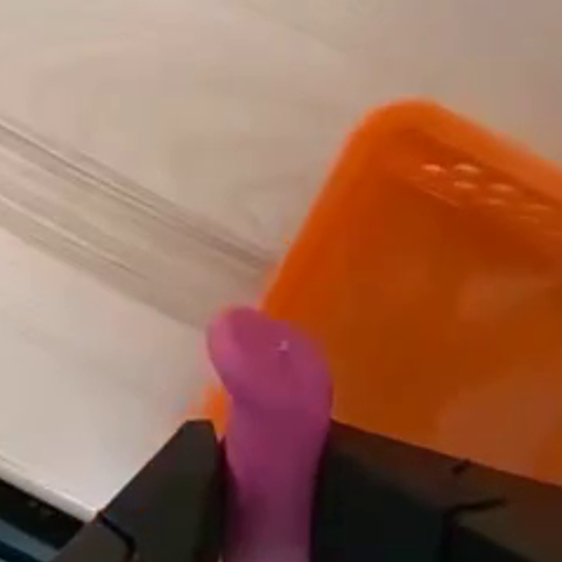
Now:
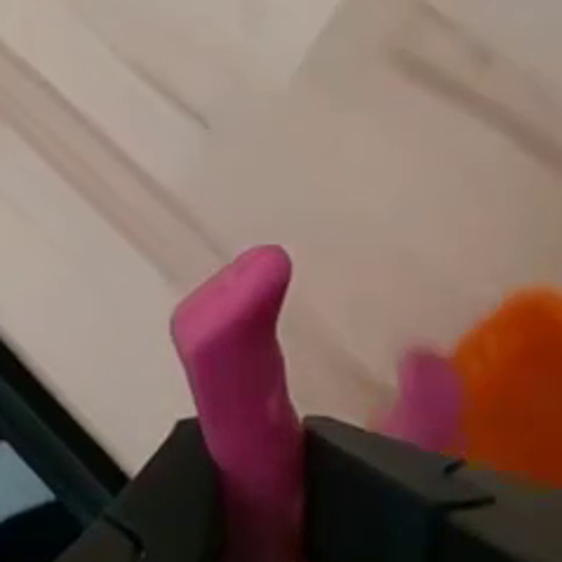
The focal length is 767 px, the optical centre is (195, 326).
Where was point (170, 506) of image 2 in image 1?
on the gripper
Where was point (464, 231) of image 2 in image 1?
[297, 2]
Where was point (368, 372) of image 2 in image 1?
[216, 229]
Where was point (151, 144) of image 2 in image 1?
out of view
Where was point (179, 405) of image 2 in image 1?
out of view
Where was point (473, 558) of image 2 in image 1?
on the gripper
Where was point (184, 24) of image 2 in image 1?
out of view
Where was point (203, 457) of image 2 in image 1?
on the gripper
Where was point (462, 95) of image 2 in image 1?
out of view
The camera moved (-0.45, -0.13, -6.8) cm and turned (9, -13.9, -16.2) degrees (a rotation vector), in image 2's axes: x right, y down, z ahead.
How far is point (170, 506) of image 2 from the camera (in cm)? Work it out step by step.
Match in image 1: it moves with the camera, so can't triangulate
Depth ≈ 7.6 cm
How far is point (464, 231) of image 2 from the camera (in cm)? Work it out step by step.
Match in image 1: (297, 2)
Lens distortion: small
Corrected for the turn = (297, 2) rotated by (-9, 13.9, 16.2) degrees = (559, 184)
Disparity in x = 559 − 464 = 95 px
Pixels from centre = 559 − 195 = 364 px
Depth = (focal length × move right − pixels from centre × move ahead) / disparity = (767 × (-0.45) − 364 × (-6.8)) / 95 = (-345.15 − (-2475.2)) / 95 = 2130.05 / 95 = 22.4 cm
